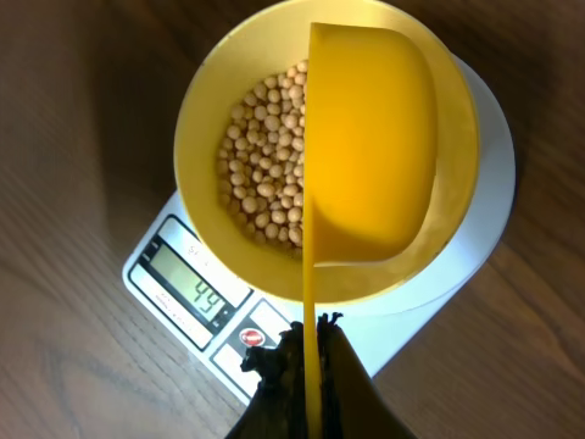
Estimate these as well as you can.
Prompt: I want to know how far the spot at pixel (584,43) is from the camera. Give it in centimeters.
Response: 20.1 centimeters or so.

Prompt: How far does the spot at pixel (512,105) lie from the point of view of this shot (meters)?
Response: About 0.210 meters from the camera.

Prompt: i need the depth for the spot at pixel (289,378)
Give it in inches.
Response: Close to 2.9 inches.

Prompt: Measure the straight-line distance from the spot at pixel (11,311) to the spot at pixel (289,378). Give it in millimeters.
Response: Estimated: 297 millimeters.

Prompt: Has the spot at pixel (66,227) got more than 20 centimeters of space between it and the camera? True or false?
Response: true

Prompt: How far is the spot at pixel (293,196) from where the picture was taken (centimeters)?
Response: Maybe 19.1 centimeters.

